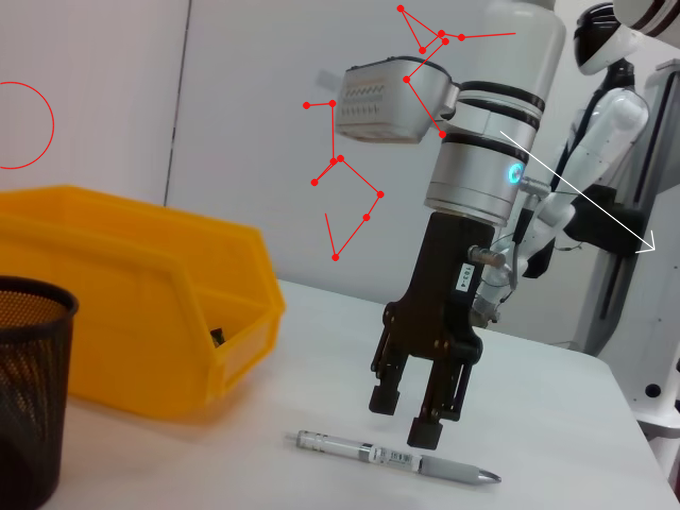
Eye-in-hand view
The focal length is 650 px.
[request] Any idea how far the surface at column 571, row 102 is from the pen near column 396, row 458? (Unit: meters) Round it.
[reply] 2.2 m.
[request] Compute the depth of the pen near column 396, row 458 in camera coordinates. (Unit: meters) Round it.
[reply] 0.4 m.
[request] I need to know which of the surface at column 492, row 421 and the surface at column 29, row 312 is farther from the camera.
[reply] The surface at column 492, row 421.
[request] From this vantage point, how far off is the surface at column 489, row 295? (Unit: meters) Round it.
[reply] 2.0 m.
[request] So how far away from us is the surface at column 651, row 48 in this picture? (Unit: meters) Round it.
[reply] 2.3 m.
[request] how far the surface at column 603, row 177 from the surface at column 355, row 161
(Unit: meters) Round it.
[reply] 1.4 m.
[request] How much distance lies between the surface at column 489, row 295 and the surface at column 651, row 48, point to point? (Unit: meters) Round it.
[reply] 1.1 m.
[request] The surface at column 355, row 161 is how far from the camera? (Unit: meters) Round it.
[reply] 0.8 m.
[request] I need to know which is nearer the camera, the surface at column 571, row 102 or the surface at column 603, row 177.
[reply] The surface at column 603, row 177.
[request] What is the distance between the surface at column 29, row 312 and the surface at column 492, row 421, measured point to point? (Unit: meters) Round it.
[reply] 0.4 m.
